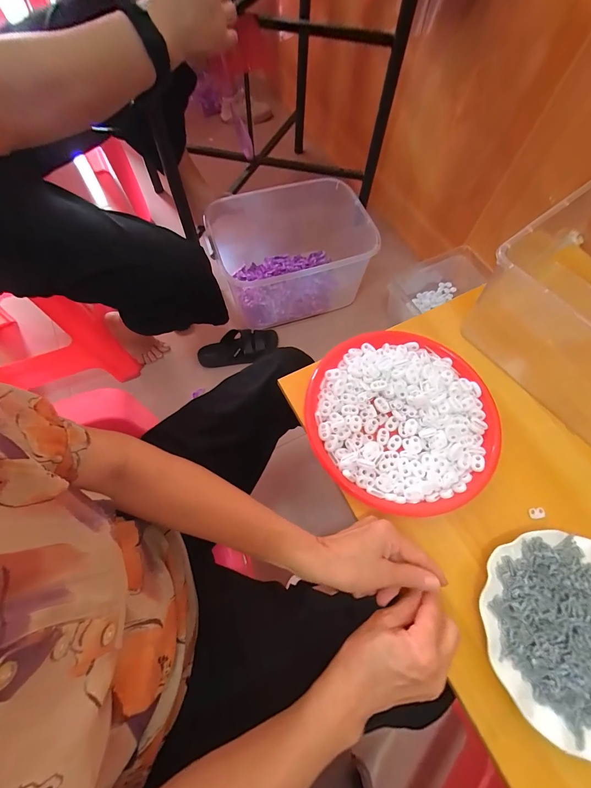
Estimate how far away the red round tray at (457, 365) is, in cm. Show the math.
Endpoints: (304, 425), (501, 425)
Physical size ≈ 25.3 cm
Size in the image = 501 - 304 = 197 px
Focal length ≈ 320 px
Depth = focal length × physical size / size in the image = 320 × 25.3 / 197 = 41.1 cm
